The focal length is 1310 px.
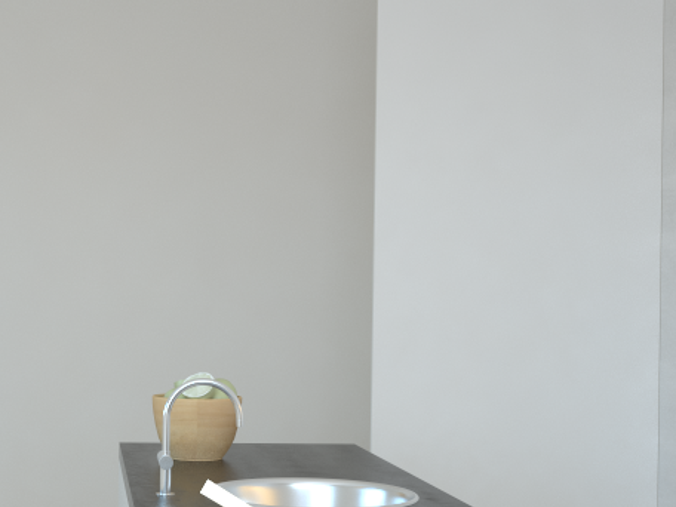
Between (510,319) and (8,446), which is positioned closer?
(510,319)

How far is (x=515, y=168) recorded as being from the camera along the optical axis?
4.39 metres

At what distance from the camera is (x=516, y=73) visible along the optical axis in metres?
4.40

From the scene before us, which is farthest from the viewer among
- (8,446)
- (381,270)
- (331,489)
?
(8,446)

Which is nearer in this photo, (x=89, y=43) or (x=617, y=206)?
(x=617, y=206)

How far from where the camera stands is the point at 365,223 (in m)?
5.67

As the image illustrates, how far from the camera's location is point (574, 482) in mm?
4386

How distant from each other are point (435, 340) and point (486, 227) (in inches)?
16.0

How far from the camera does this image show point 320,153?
5647 millimetres

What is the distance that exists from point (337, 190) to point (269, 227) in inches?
13.2

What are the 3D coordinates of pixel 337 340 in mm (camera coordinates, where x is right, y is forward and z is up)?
(-5, 5633, -371)

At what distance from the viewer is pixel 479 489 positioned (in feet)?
14.2

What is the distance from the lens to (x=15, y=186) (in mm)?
5397

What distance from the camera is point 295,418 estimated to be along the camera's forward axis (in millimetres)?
5586

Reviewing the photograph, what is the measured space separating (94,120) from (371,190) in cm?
122

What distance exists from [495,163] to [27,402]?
7.40 feet

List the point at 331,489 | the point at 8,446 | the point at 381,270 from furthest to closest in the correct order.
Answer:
the point at 8,446 > the point at 381,270 > the point at 331,489

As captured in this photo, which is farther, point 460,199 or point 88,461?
point 88,461

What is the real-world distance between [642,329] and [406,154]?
3.20 feet

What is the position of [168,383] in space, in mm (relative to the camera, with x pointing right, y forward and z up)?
(-716, 5489, -548)

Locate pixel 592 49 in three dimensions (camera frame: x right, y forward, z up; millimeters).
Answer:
(829, 4448, 669)

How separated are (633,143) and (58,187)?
7.70 feet

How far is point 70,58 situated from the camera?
5.46 metres
